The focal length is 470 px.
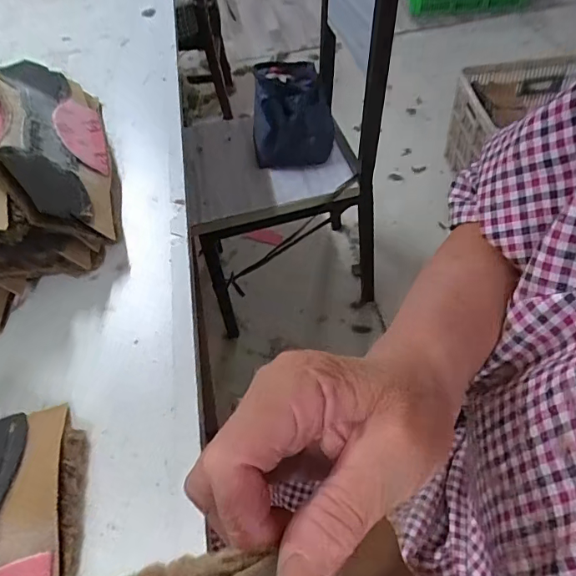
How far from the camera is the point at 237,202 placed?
110.7 centimetres

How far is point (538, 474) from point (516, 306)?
0.092 meters

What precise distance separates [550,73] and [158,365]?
5.618 ft

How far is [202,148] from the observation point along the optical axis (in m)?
1.096

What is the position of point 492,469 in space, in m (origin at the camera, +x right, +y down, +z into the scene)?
(0.115, 0.102, 0.262)

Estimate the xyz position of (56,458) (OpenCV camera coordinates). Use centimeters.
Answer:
(-16.6, 12.2, 33.5)

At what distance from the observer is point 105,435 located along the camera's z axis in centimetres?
36.1

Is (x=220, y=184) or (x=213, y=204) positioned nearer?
(x=213, y=204)

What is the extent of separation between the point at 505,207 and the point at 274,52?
96.41 inches

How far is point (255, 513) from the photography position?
15.1 centimetres

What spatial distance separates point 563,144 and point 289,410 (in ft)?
0.723

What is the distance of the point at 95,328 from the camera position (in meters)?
0.430

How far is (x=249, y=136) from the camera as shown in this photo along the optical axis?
1032mm

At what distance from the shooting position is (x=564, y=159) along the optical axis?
266mm

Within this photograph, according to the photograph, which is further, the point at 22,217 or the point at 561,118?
the point at 22,217

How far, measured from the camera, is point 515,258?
0.299m

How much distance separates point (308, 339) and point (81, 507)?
0.986 metres

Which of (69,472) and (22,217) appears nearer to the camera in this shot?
(69,472)

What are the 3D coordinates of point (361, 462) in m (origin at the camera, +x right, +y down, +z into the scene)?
(0.025, 0.060, 0.160)

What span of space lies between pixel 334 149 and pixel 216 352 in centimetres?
58.6

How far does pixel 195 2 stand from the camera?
1443 millimetres

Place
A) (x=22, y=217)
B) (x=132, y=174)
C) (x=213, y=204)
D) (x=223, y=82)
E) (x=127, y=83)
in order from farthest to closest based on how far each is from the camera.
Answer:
(x=223, y=82) → (x=213, y=204) → (x=127, y=83) → (x=132, y=174) → (x=22, y=217)

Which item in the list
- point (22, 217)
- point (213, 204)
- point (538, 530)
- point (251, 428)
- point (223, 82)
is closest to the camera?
point (251, 428)
